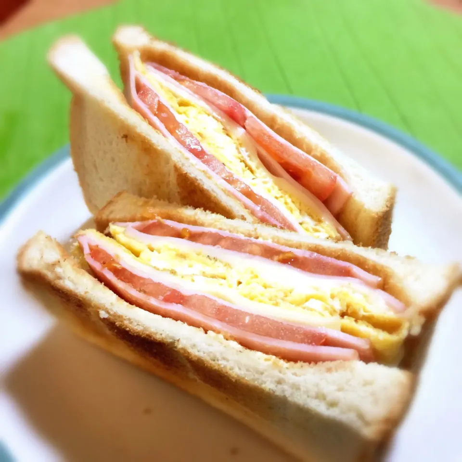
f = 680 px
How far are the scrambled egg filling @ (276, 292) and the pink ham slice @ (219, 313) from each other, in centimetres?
About 1.7 centimetres
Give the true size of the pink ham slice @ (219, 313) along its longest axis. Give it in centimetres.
About 8.5 centimetres
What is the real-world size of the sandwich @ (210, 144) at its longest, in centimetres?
About 12.5 centimetres
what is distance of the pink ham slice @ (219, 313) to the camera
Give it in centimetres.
About 19.1 centimetres
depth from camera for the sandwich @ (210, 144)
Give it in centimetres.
About 22.6 centimetres
